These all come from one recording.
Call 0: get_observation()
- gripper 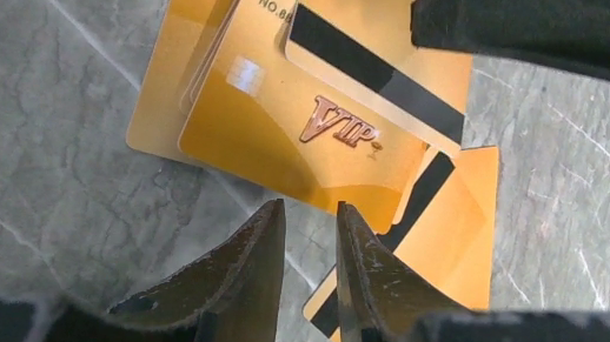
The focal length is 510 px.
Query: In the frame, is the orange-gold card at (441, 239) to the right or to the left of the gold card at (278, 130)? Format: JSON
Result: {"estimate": "right"}
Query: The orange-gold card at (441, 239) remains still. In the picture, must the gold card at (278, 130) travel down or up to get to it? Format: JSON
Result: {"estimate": "down"}
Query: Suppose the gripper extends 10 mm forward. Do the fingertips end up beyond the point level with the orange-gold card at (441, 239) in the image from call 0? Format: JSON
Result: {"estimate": false}
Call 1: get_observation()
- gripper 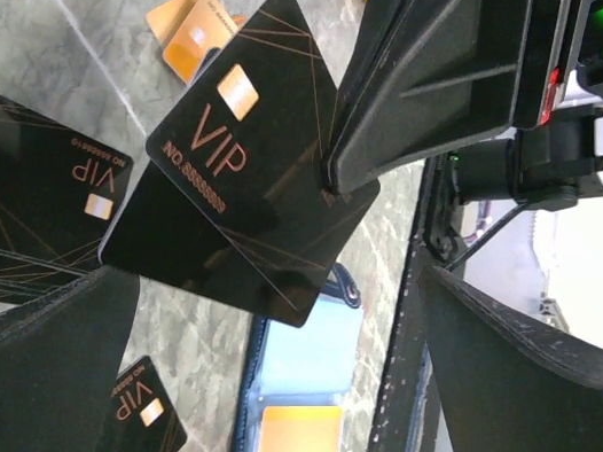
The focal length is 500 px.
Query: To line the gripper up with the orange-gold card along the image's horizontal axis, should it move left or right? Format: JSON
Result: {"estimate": "left"}
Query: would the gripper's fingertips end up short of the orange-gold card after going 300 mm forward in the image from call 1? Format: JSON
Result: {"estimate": false}
